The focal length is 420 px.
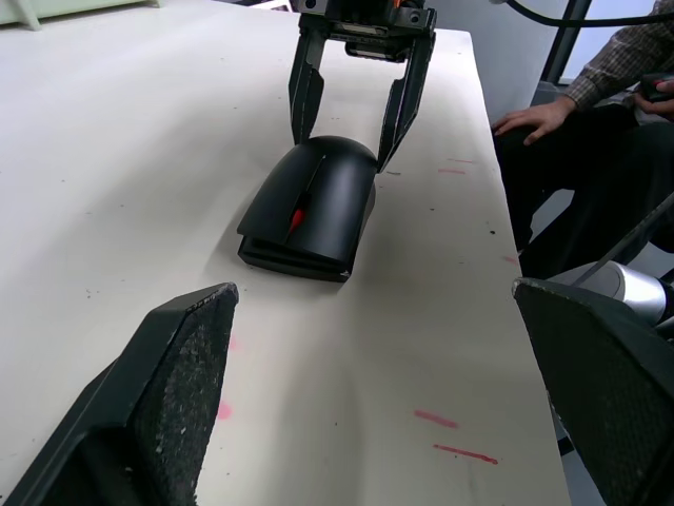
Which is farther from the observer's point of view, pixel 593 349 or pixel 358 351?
pixel 358 351

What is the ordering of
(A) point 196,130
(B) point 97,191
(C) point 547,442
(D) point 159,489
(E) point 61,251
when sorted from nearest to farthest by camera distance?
(D) point 159,489
(C) point 547,442
(E) point 61,251
(B) point 97,191
(A) point 196,130

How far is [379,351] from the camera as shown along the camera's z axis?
6.70 inches

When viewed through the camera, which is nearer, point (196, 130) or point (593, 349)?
point (593, 349)

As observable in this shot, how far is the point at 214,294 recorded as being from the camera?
0.288 ft

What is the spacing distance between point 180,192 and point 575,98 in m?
0.964

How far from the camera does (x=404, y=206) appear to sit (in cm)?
25.9

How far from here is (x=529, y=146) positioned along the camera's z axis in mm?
931

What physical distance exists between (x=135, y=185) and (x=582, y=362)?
257 millimetres

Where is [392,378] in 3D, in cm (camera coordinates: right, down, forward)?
(2.1, 4.8, 16.1)

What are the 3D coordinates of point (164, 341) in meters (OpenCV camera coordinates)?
(-0.028, 0.014, 0.067)

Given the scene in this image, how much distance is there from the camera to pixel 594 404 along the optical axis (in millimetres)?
73

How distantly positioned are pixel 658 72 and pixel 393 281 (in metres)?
1.023

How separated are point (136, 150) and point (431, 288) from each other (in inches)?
8.98

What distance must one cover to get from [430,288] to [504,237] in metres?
0.069

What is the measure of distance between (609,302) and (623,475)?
0.029 meters

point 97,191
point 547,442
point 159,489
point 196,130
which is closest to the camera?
point 159,489

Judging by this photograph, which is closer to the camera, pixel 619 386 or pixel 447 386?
pixel 619 386

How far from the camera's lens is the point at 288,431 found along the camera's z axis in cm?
14.2

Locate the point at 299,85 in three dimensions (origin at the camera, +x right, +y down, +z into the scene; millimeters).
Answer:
(-23, -99, 243)

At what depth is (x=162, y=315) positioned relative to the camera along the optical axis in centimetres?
7.4

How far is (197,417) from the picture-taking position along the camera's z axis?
0.247ft

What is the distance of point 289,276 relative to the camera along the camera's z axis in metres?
0.202
